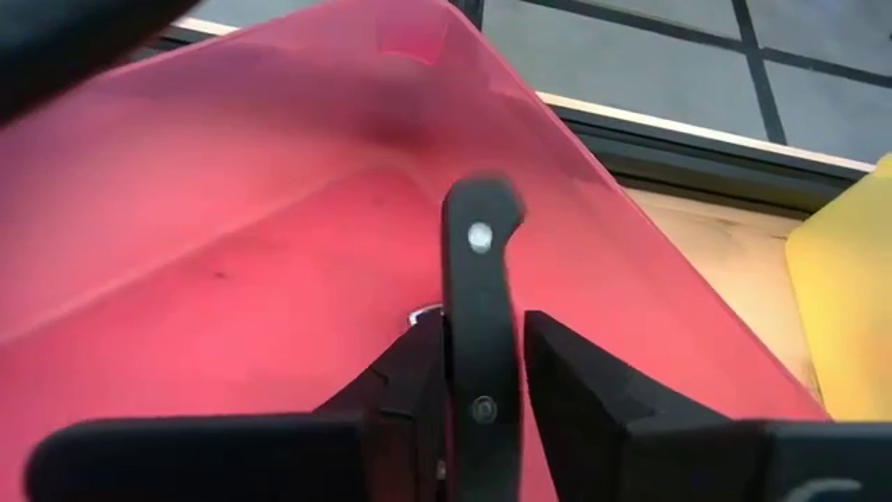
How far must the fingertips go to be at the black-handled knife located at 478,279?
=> 0.7 inches
